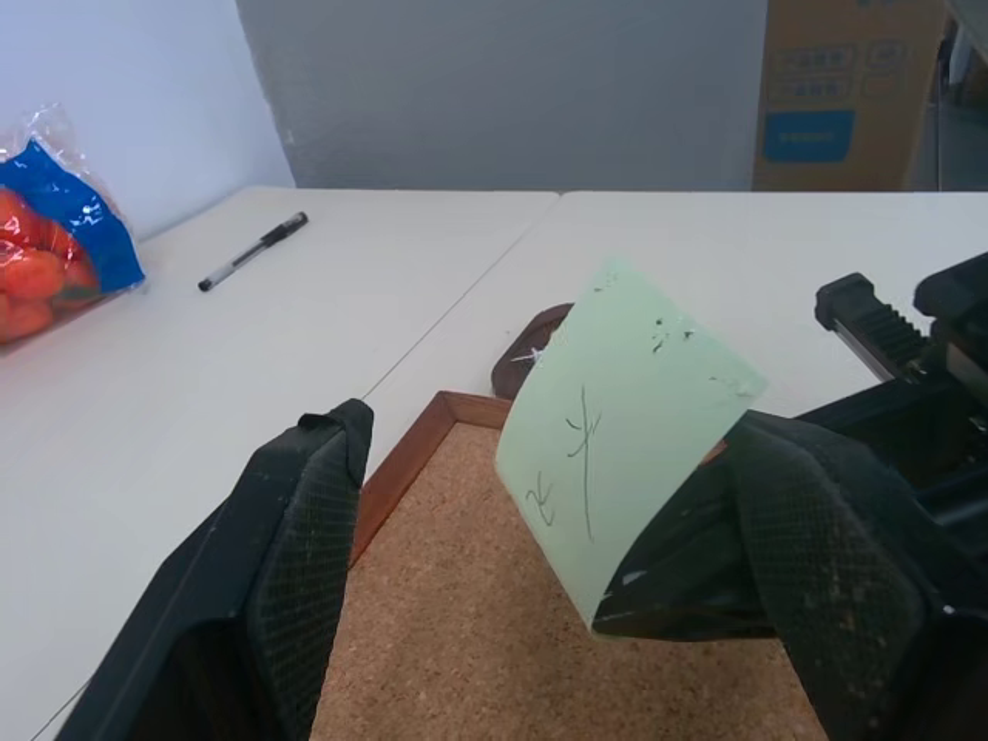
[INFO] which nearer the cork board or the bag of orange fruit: the cork board
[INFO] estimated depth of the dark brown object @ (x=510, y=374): 11.9 inches
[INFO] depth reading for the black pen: 22.5 inches
